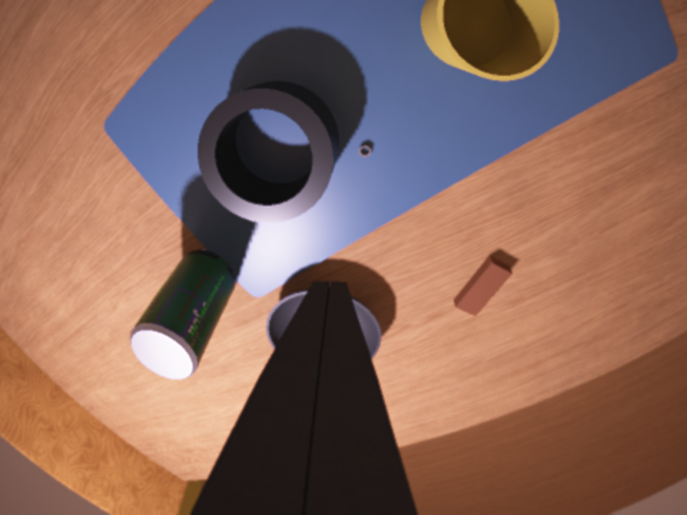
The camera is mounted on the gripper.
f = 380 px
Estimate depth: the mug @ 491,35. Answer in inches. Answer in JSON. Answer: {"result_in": 9.5}
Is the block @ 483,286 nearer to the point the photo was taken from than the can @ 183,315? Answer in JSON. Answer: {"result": false}
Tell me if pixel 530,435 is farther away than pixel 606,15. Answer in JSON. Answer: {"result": true}
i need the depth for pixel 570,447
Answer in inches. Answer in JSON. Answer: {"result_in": 68.0}
